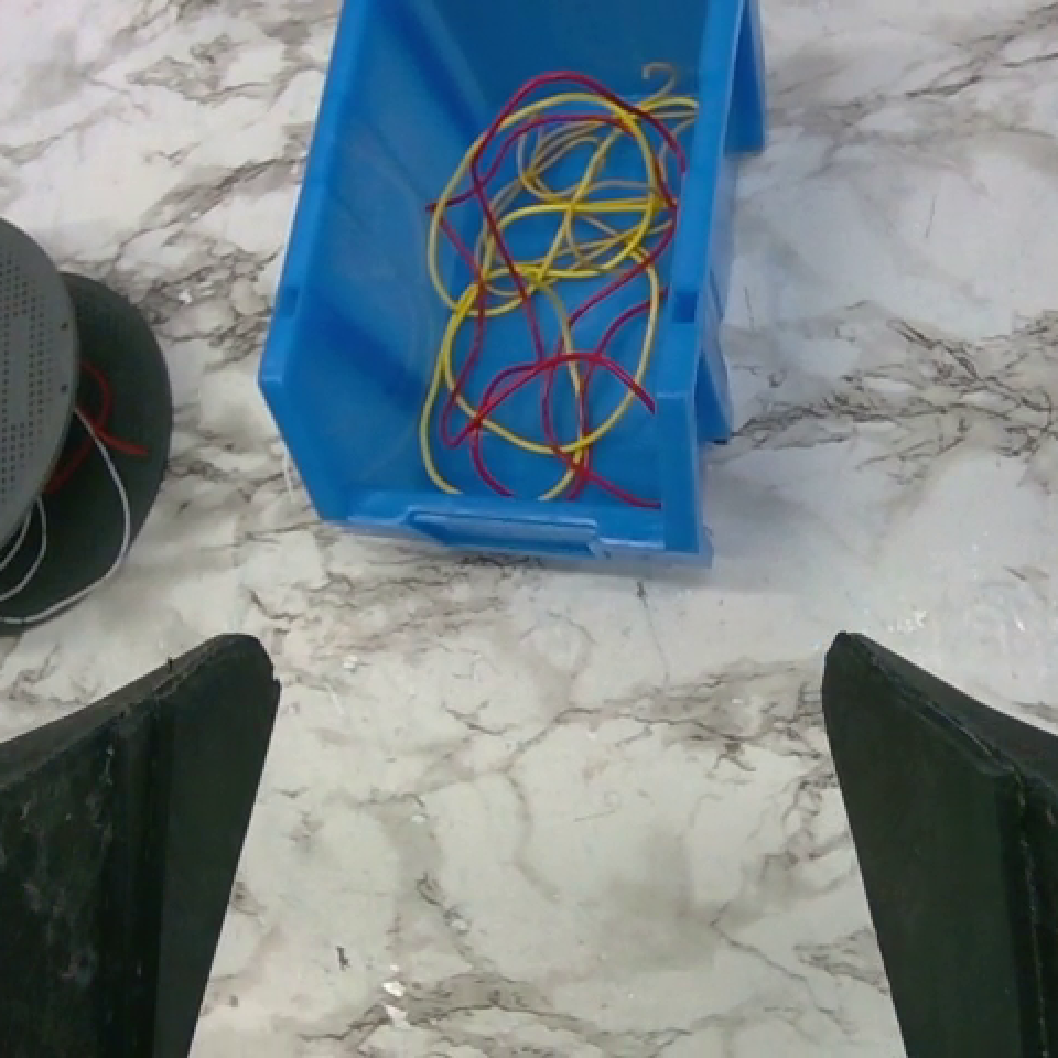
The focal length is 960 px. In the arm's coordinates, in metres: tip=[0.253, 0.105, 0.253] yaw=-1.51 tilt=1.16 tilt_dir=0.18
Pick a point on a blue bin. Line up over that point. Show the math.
Blue bin: pixel (430, 56)
Spot straight below the gripper: (724, 741)
Offset right in the image ≈ -0.102 m
Offset up in the image ≈ 0.281 m
Image right, in the arm's axes = (cos(yaw), sin(yaw)) = (cos(-1.51), sin(-1.51)) = (0.061, -0.998)
Image up, in the arm's axes = (-sin(yaw), cos(yaw)) = (0.998, 0.061)
Move = offset right × image right + offset up × image up = -0.102 × (0.061, -0.998) + 0.281 × (0.998, 0.061) = (0.274, 0.119) m
New position = tip + move = (0.253, 0.105) + (0.274, 0.119) = (0.527, 0.224) m
Length of the move = √(0.274² + 0.119²) = 0.299 m
Lined up to begin with (within 0.02 m)? 0.299 ≥ 0.02, so no
